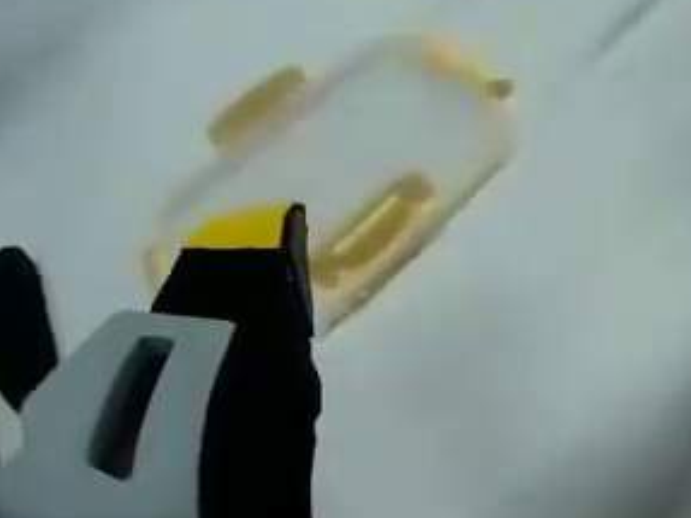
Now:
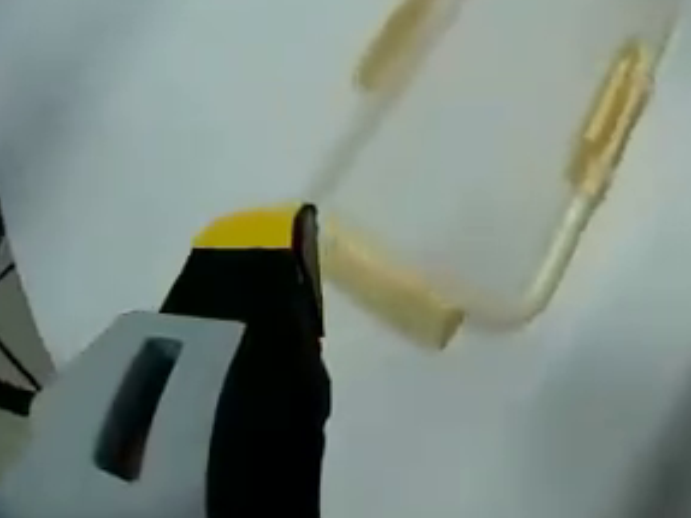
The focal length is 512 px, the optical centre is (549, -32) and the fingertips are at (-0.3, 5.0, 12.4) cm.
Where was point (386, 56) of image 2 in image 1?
[241, 122]
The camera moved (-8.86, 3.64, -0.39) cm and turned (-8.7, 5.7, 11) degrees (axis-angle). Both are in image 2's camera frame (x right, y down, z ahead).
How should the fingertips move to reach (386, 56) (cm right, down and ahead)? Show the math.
Same point in image 1: (241, 122)
Lens distortion: too large to triangulate
Depth ≈ 20.8 cm
Right of the camera ≈ -6.9 cm
Down from the camera ≈ 3.7 cm
Offset = (right, down, depth) - fingertips = (-6.9, 3.7, 20.8) - (-0.3, 5.0, 12.4) = (-6.6, -1.3, 8.4) cm
Is that point where the fingertips would close? no
